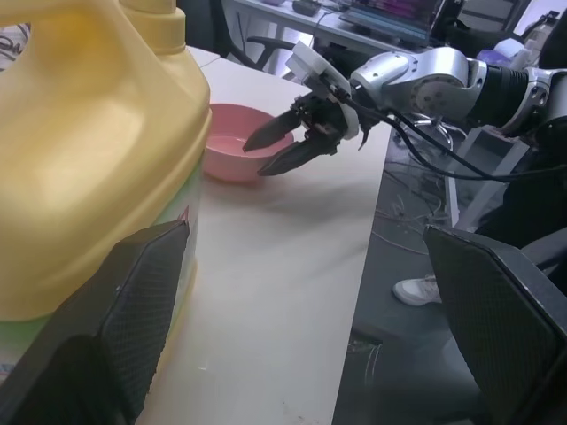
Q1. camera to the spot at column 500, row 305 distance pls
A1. 6.8 centimeters

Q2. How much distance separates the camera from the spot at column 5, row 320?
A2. 9.5 centimeters

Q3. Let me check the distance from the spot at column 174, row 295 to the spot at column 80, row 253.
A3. 2.8 centimeters

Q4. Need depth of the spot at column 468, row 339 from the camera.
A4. 8.2 centimeters

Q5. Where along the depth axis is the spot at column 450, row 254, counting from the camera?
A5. 8.7 centimeters

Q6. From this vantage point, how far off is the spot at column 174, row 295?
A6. 8.8 centimeters

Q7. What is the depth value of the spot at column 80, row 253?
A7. 9.2 centimeters

